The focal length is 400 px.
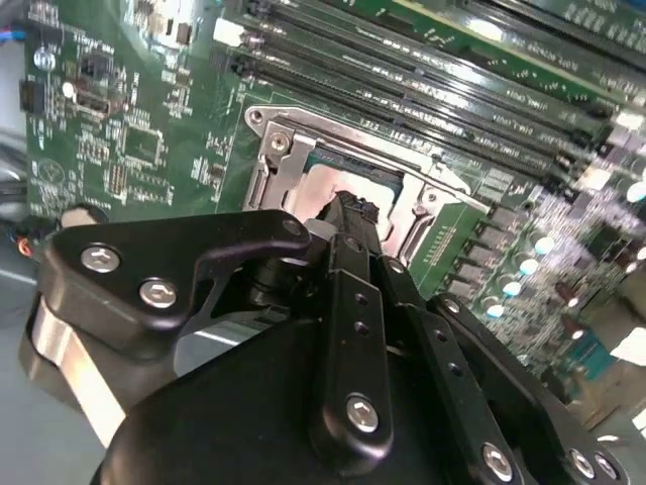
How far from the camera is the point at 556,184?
0.164 metres

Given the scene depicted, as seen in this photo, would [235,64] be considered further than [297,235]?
Yes

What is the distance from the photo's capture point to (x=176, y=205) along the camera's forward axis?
0.190 meters

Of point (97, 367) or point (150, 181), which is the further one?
point (150, 181)

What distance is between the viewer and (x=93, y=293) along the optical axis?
6.4cm

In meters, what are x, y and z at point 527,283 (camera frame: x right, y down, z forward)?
(0.103, 0.021, 0.199)

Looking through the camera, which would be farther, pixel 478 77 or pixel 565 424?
pixel 478 77

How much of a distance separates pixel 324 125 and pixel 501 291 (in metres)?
0.121

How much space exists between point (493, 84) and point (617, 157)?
5.3 centimetres

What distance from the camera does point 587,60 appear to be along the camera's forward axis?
0.143m

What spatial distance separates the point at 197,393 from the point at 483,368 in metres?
0.073

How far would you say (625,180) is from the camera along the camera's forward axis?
0.169 metres

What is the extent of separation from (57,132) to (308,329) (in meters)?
0.161

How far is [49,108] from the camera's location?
0.561 ft

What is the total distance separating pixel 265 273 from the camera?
10.6 centimetres

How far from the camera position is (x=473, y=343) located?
4.15 inches

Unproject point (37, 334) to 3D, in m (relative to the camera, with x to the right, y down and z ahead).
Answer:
(-0.052, 0.017, 0.073)

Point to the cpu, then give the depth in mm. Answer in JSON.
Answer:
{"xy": [320, 184], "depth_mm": 171}
